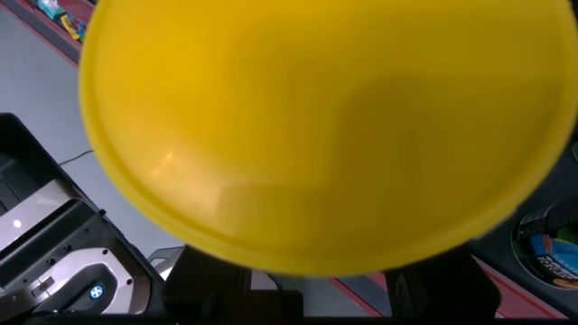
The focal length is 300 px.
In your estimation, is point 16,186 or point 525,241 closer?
point 525,241

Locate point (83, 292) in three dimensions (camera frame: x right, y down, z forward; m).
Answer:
(-0.270, 0.171, 0.401)

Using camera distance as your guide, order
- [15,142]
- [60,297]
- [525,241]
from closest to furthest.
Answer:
[525,241] < [60,297] < [15,142]

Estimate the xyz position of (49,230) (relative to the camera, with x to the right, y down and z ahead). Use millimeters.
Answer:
(-341, 96, 433)

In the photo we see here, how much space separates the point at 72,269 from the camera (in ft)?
1.35

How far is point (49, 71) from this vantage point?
1.68 metres

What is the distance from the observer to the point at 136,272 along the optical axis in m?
0.41

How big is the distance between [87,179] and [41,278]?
1168mm

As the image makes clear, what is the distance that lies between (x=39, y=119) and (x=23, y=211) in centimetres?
148.3

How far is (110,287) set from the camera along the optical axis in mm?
396

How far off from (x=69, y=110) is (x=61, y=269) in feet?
4.83

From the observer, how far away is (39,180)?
0.46m

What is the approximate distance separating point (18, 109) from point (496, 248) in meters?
2.13

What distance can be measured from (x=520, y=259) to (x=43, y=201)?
0.58m

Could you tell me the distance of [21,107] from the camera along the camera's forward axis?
1.61 m

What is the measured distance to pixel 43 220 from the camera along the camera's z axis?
433 mm

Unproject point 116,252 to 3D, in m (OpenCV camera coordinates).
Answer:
(-0.237, 0.123, 0.419)

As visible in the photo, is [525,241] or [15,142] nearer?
[525,241]

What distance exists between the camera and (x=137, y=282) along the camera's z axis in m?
0.40

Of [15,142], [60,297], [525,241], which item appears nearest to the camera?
[525,241]

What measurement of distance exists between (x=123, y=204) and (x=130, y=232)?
13.8 centimetres

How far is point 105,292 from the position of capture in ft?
1.30
